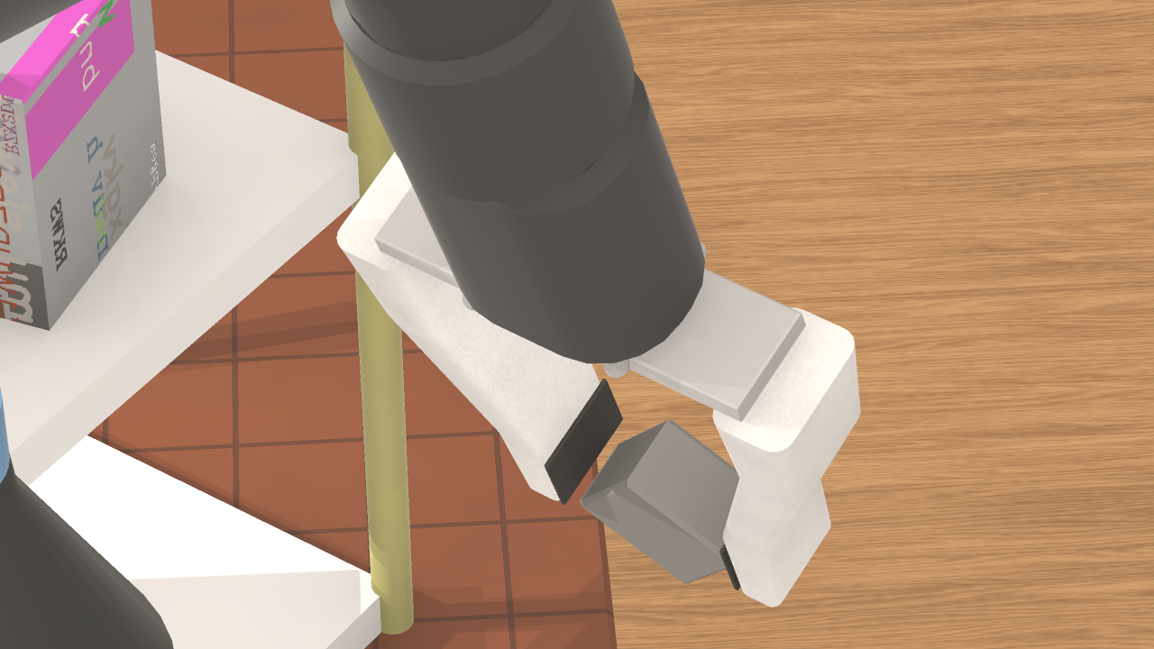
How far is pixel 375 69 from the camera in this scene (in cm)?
72.8

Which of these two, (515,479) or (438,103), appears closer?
(438,103)

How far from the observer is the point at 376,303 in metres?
1.13

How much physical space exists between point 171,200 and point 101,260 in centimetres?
3.0

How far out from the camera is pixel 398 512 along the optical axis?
117.8 cm

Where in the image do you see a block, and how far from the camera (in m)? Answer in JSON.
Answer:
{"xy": [667, 499], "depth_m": 0.887}

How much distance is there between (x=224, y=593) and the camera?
3.939ft

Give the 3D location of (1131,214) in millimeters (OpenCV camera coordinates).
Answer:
(372, -73, 2801)

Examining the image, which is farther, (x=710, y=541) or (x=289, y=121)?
(x=289, y=121)

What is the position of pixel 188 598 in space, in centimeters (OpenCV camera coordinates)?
(-11.1, 7.9, 119.9)

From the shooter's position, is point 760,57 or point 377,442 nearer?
point 377,442

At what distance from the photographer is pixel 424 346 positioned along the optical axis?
34.32 inches

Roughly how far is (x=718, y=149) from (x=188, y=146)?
177.2 centimetres

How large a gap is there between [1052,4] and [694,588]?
65.0 cm

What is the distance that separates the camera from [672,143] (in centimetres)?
286.1

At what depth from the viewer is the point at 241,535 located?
47.99 inches

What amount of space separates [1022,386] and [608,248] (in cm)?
191.8

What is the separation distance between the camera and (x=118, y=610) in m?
0.86
